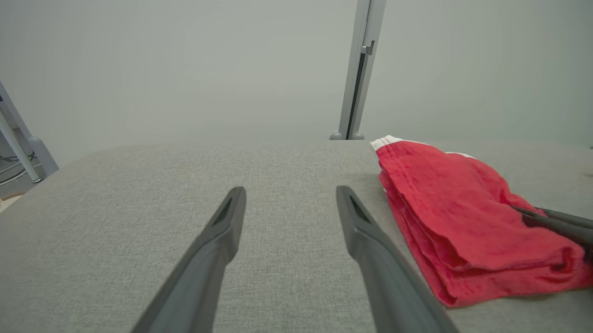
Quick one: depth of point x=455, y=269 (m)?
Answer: 0.162
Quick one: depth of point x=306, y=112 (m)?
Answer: 0.696
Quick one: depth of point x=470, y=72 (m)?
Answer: 0.651
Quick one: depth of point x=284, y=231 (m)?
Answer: 0.216
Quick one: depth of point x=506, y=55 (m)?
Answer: 0.625
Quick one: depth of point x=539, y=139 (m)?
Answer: 0.792
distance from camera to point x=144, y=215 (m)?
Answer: 0.230
